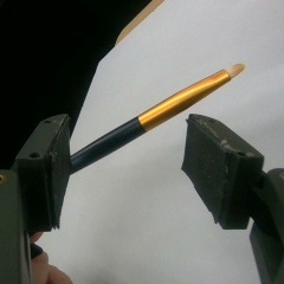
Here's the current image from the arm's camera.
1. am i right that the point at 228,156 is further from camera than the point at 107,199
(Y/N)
N
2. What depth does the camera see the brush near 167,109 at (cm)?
around 9.9 cm
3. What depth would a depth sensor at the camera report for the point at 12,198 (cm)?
around 6.3 cm
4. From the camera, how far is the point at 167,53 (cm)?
around 34.1 cm
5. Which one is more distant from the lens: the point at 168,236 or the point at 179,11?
the point at 179,11
